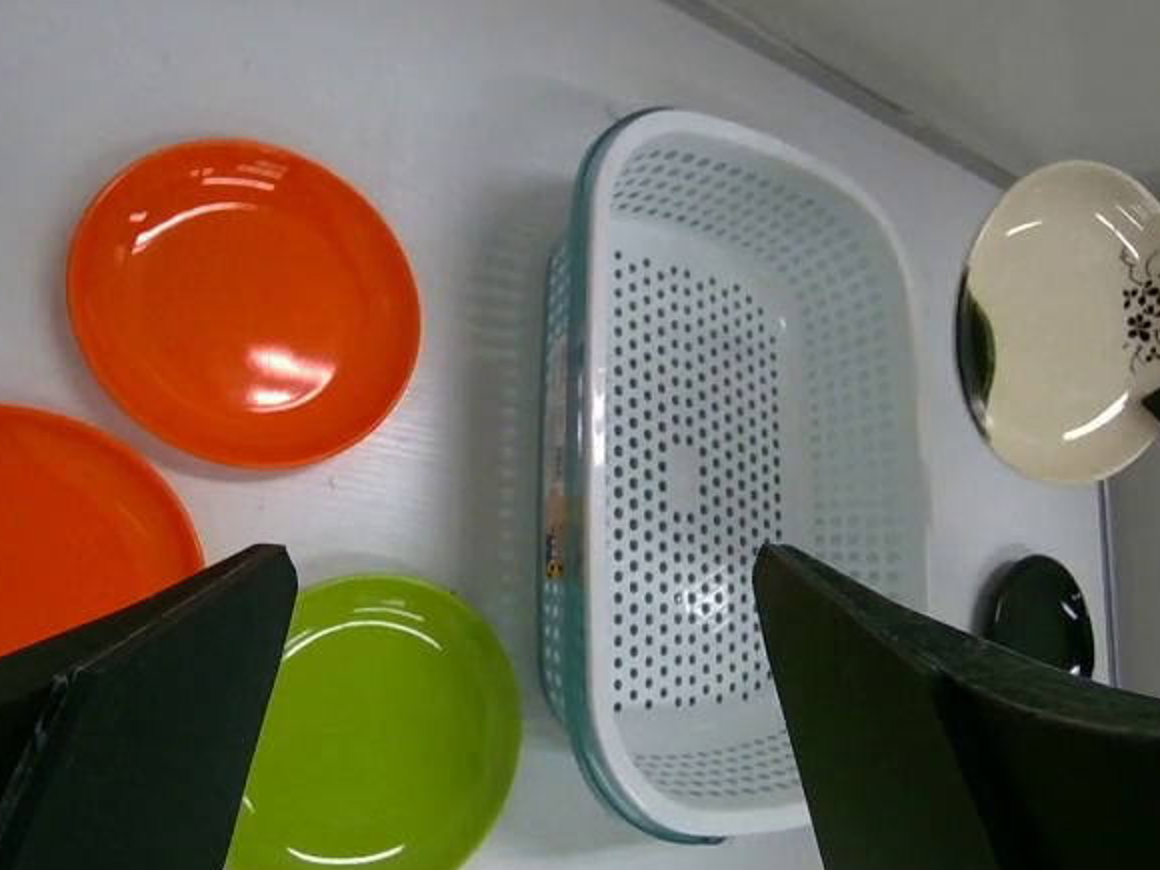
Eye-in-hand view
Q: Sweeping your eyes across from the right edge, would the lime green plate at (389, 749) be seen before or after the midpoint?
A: after
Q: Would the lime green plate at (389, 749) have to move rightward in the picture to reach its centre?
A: yes
